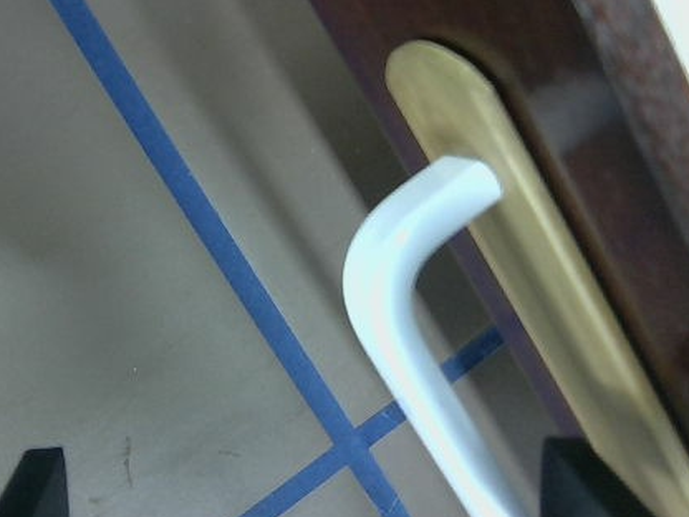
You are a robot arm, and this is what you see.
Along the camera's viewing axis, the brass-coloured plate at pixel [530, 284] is 15.7 cm out.
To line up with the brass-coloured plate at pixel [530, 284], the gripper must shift right.
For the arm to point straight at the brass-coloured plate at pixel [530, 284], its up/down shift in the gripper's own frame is 3.7 cm up.
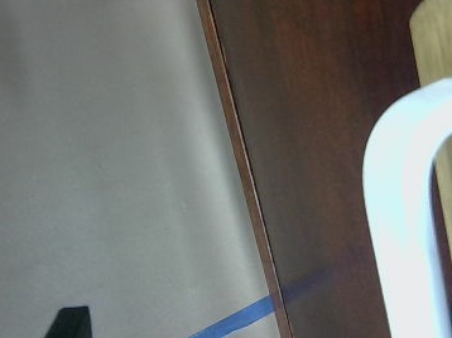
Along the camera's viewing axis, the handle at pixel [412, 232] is 13.0 cm out.
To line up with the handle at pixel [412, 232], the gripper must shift right.
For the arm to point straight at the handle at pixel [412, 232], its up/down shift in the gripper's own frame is 3.3 cm up.
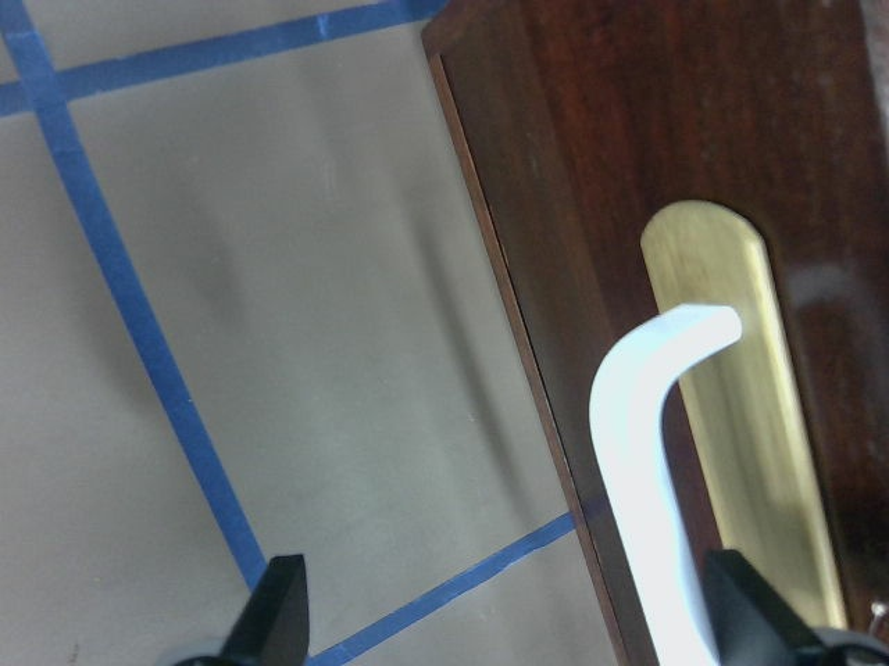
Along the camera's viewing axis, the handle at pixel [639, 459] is 13.8 cm out.
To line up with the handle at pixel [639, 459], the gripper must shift right.
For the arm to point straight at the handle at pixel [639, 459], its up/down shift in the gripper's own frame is 3.3 cm up.
